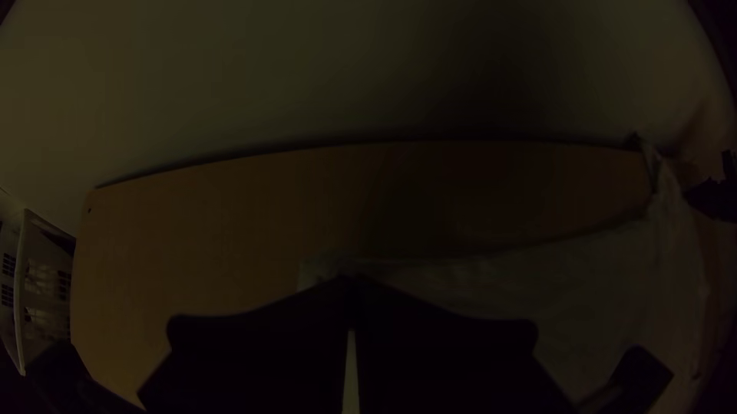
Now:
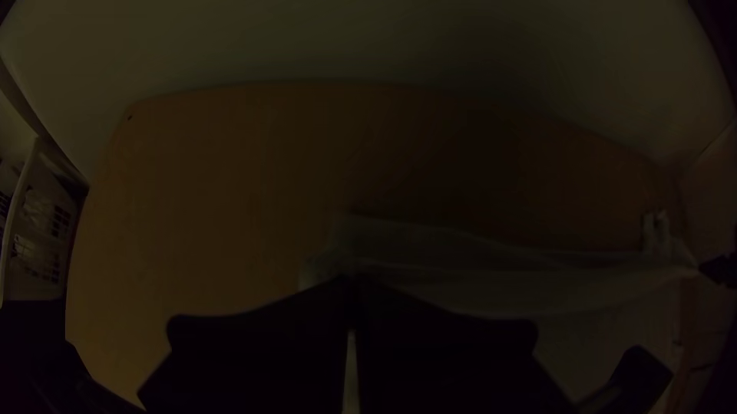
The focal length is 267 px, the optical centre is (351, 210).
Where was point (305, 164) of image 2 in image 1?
[255, 284]
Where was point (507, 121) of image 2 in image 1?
[520, 165]
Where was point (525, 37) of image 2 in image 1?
[539, 44]
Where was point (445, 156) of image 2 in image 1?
[435, 248]
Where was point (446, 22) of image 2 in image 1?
[422, 40]
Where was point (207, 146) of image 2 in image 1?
[157, 257]
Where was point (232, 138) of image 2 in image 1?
[178, 246]
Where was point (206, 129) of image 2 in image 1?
[153, 232]
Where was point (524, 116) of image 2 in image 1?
[541, 149]
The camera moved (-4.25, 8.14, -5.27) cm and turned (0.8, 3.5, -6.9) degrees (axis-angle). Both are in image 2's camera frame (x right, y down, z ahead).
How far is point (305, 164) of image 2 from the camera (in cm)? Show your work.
In image 1: (255, 284)
Lens distortion: too large to triangulate
Depth ~ 21.3 cm
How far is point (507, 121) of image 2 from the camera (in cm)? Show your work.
In image 1: (520, 165)
Lens distortion: too large to triangulate
Depth ~ 24.8 cm
